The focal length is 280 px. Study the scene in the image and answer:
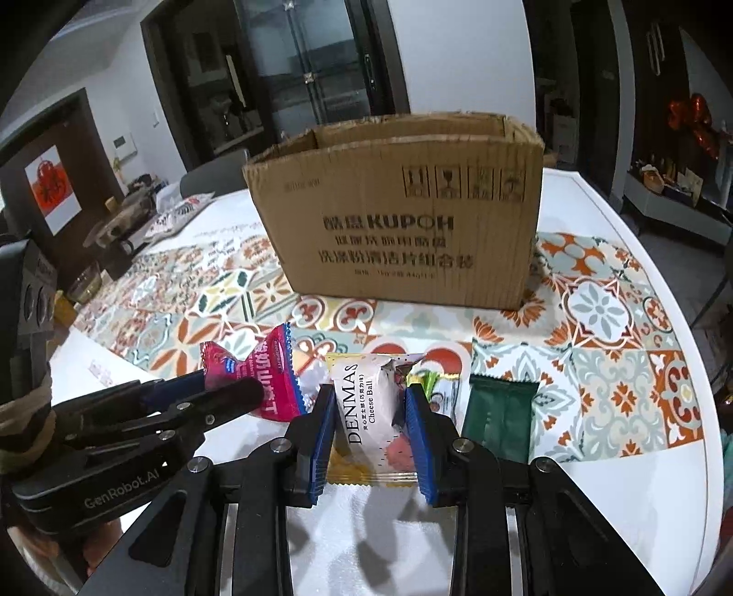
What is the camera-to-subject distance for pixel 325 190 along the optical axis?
0.633ft

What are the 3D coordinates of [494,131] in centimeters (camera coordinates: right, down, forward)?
(13.0, -19.4, 23.0)

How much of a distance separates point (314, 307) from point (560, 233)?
1.074 ft

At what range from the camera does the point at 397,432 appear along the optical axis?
0.337 feet

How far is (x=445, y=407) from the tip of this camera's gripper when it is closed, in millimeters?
75

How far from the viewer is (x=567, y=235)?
29.9 centimetres

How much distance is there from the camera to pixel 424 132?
0.26 metres

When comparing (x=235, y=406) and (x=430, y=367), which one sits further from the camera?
(x=430, y=367)

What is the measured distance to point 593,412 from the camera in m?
0.15

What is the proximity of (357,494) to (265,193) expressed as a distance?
9.33 inches

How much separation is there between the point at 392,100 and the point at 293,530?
1.46m

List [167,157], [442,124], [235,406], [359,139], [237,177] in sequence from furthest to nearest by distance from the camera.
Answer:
1. [167,157]
2. [237,177]
3. [359,139]
4. [442,124]
5. [235,406]

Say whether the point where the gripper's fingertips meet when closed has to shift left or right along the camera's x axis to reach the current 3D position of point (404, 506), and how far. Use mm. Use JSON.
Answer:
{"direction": "right", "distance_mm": 20}

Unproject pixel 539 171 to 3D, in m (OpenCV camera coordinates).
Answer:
(0.106, -0.091, 0.137)

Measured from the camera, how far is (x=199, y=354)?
10.88 inches

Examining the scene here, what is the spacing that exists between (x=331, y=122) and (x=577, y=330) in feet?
5.10

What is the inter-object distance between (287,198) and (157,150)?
223.4 centimetres

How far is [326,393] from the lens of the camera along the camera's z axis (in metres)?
0.10

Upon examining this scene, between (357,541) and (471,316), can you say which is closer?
(357,541)

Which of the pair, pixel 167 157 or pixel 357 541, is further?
pixel 167 157

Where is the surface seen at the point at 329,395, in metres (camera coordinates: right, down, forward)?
(-0.016, 0.030, 0.104)

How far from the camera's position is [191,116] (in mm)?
1331

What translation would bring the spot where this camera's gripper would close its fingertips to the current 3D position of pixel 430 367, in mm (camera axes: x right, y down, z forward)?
(46, 4, 87)

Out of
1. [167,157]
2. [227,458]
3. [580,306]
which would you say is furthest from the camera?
[167,157]

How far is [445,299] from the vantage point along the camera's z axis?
0.25m

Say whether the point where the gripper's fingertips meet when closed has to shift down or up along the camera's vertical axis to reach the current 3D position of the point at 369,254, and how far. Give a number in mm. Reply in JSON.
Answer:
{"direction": "up", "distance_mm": 87}

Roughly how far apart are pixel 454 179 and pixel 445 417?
5.64 inches
